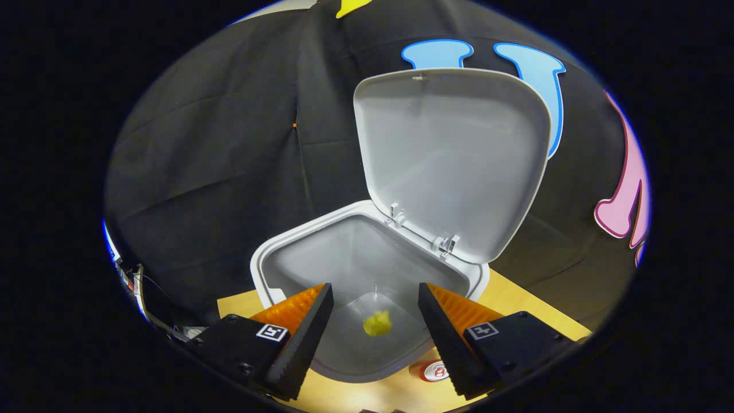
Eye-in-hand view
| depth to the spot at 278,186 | 76.8 cm |
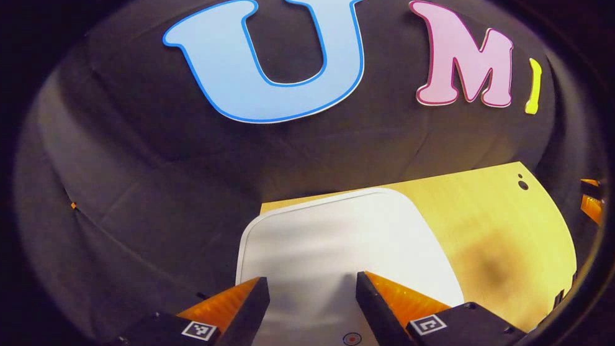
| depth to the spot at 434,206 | 50.7 cm |
